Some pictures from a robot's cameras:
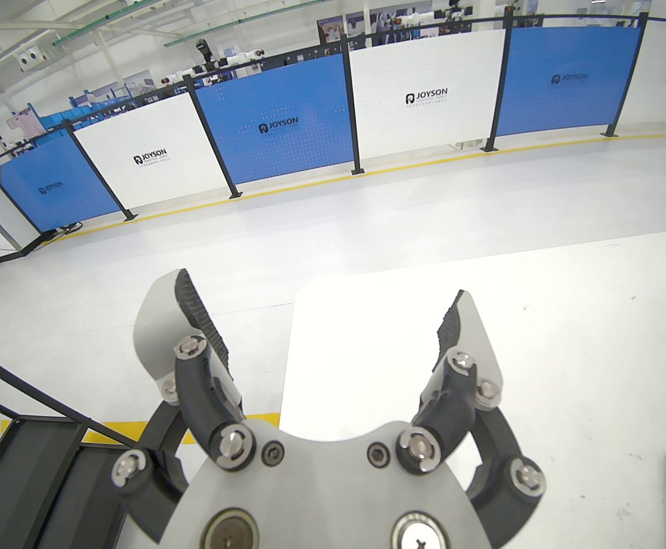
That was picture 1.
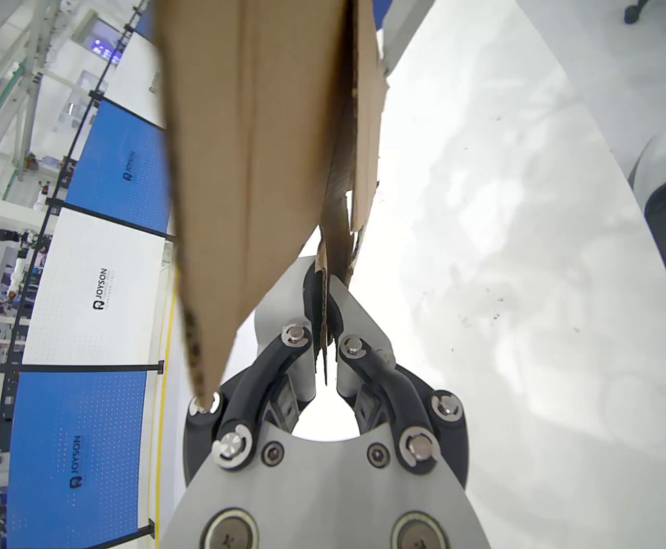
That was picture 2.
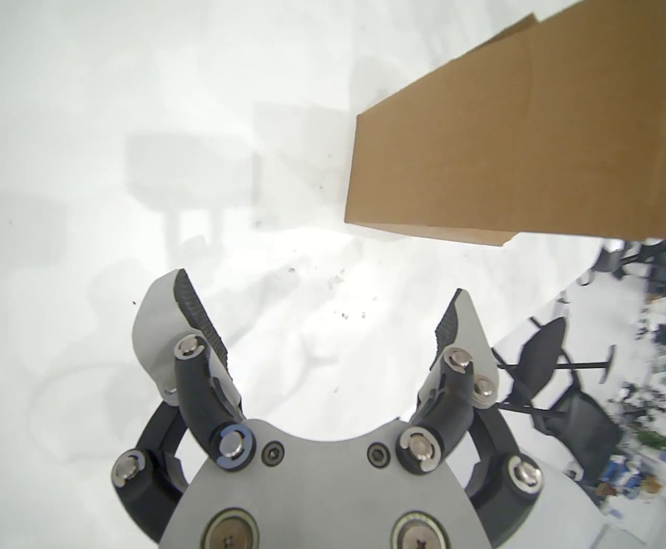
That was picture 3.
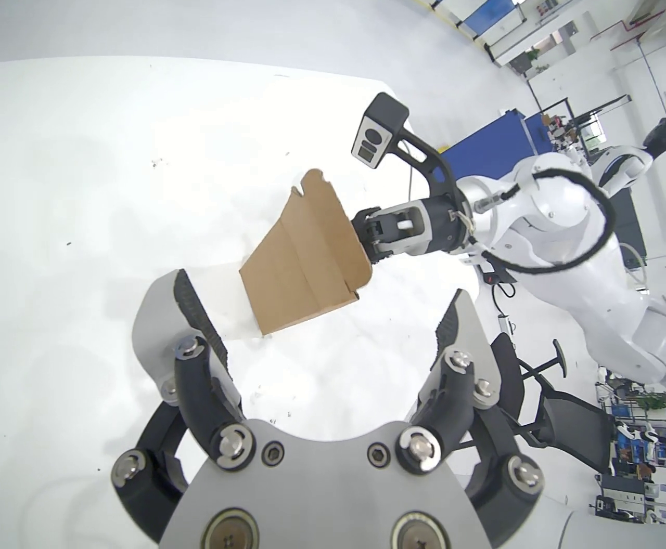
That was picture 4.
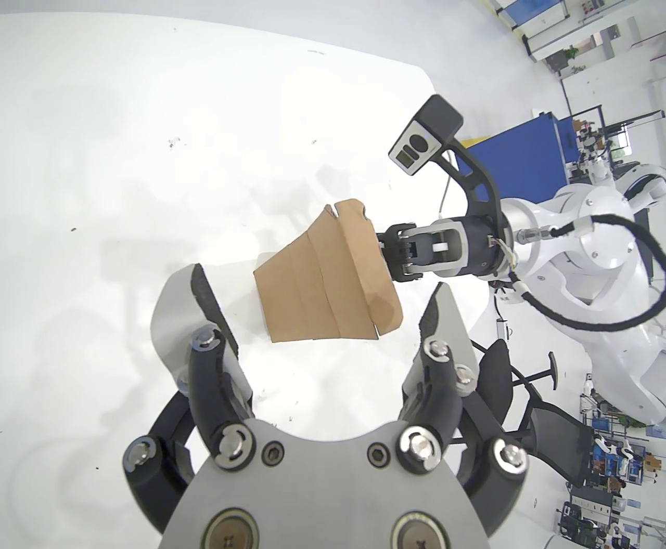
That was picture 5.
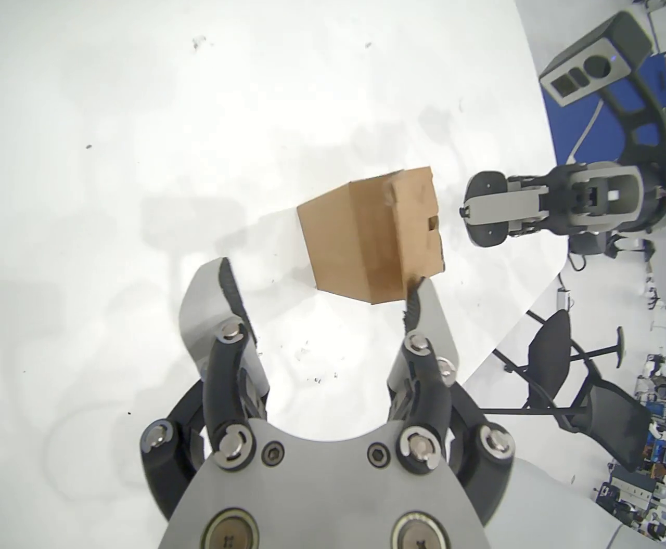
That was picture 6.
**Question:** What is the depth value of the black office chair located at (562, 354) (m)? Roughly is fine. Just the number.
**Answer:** 1.3

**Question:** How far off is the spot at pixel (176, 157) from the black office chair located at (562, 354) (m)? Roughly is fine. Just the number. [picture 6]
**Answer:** 1.8

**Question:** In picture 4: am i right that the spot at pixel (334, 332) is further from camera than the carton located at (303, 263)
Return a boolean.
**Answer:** True

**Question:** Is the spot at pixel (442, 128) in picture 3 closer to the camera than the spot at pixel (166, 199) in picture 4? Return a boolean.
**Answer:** True

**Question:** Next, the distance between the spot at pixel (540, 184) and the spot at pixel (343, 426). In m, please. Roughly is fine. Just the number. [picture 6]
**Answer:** 0.3

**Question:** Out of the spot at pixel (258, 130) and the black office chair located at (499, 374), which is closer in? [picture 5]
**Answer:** spot at pixel (258, 130)

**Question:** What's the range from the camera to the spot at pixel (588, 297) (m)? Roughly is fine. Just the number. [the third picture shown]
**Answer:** 2.5

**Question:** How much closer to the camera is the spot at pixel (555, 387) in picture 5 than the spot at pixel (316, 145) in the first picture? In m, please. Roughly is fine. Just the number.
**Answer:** 1.2

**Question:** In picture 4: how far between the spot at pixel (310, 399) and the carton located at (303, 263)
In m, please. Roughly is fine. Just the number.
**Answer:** 0.2

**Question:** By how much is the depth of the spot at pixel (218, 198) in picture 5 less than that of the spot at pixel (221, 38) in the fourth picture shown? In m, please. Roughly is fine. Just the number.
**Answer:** 0.9

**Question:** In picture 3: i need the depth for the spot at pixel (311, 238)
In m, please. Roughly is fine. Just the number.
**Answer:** 0.2

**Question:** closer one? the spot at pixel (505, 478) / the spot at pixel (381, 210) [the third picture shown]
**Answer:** spot at pixel (505, 478)

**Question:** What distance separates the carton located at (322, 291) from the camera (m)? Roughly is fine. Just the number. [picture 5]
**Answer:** 0.2

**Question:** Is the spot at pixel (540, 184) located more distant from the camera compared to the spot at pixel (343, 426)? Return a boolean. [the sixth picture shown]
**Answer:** False

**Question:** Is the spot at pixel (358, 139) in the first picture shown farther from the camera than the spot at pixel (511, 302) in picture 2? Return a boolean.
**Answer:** True

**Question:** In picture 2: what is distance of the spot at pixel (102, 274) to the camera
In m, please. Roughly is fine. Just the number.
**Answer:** 2.3

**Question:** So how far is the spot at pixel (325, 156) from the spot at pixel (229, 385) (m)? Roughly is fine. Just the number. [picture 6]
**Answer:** 0.2

